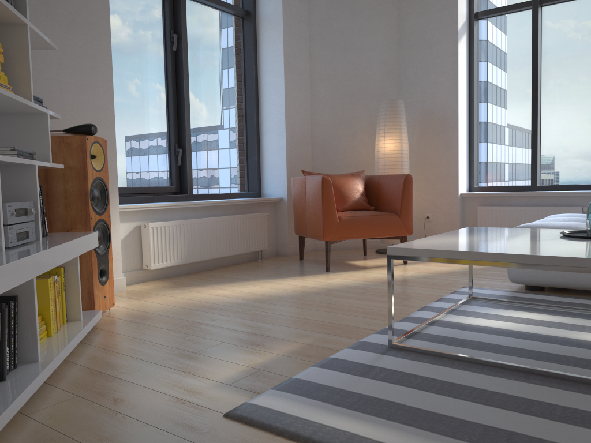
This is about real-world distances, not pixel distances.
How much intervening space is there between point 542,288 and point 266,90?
323 cm

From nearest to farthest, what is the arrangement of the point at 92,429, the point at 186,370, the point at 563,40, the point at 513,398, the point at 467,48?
1. the point at 92,429
2. the point at 513,398
3. the point at 186,370
4. the point at 563,40
5. the point at 467,48

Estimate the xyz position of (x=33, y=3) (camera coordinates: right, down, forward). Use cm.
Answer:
(-158, -132, 309)

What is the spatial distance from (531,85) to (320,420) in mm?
4815

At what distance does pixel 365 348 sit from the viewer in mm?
2178

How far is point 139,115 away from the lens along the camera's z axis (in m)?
4.27

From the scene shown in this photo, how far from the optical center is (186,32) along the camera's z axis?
4.50 metres

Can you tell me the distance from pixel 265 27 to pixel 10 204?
12.5ft

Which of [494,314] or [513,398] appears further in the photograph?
[494,314]

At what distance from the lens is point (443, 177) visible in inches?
211

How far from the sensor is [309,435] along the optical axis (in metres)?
1.44

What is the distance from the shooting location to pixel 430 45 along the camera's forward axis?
5.35 m

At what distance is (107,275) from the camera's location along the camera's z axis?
2.96 m

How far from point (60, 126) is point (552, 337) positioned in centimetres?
301

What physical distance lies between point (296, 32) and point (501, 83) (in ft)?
7.27

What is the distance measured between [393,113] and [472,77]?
3.56 ft

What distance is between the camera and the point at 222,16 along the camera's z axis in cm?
502

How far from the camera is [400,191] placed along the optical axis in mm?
4431

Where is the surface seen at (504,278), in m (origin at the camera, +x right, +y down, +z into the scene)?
(1.52, 0.42, 3.73)

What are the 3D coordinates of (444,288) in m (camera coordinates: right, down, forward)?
(1.00, 0.45, 3.43)

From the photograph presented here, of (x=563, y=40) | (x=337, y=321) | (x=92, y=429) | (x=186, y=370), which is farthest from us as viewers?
(x=563, y=40)

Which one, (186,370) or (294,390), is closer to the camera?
(294,390)

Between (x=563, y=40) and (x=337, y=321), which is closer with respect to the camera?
(x=337, y=321)
